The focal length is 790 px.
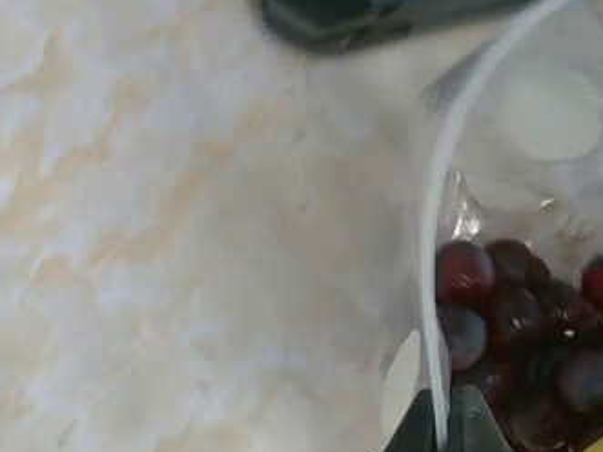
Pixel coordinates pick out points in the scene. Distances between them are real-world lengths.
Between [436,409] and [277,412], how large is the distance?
0.507ft

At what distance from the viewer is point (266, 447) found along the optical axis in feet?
0.896

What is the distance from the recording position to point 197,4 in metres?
0.284

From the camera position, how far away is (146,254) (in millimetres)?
275

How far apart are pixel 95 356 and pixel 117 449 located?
0.031 metres

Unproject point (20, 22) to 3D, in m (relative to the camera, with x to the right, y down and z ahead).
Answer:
(-0.087, -0.063, 0.277)

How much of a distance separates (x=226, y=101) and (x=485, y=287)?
110 millimetres

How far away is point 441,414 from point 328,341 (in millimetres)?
155

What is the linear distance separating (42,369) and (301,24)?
136 millimetres

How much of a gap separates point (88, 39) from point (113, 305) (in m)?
0.087

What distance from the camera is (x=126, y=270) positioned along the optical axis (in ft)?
0.897

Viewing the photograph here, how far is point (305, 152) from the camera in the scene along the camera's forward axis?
0.284m

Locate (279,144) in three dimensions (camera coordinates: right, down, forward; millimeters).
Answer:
(-6, -27, 283)

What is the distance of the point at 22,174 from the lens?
0.273 meters

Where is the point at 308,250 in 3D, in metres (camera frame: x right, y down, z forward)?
(0.003, 0.009, 0.281)

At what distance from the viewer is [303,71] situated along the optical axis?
0.286 meters

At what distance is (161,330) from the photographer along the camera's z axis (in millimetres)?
273

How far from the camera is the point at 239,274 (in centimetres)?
27.7
